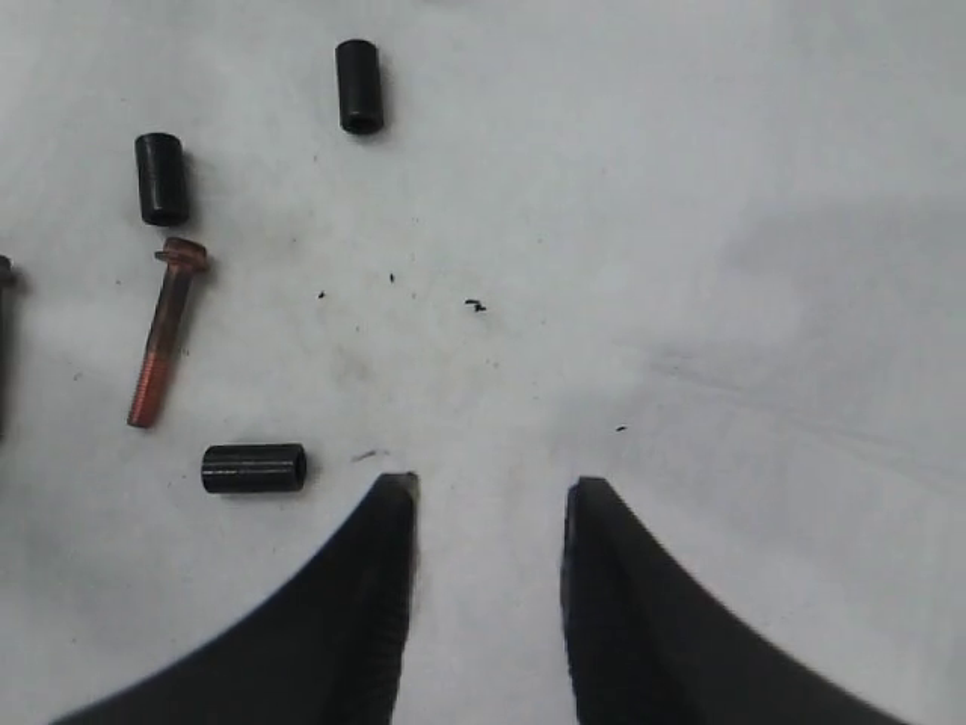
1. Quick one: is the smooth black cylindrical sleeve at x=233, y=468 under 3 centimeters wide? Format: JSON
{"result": true}
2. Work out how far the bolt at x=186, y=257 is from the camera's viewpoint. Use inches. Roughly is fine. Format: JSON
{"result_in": 12}
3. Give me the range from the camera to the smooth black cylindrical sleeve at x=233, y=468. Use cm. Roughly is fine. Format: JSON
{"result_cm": 28}
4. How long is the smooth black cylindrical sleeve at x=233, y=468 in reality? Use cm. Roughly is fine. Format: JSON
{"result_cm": 4}
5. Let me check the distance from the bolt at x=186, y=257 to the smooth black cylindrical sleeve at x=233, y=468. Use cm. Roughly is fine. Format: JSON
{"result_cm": 9}
